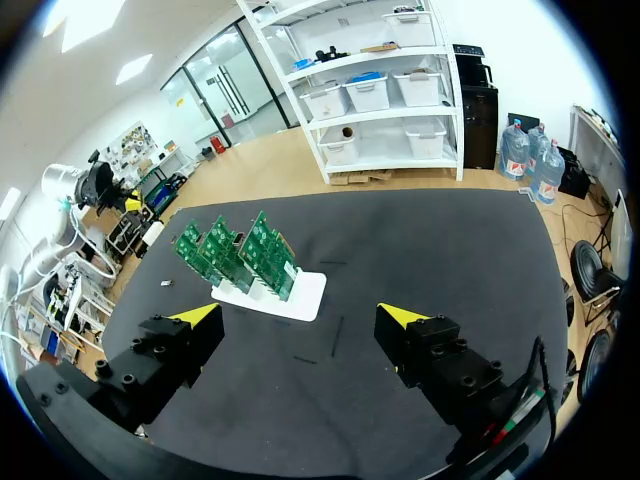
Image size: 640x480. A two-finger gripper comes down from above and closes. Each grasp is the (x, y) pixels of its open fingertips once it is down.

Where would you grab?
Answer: [[246, 277], [275, 221]]

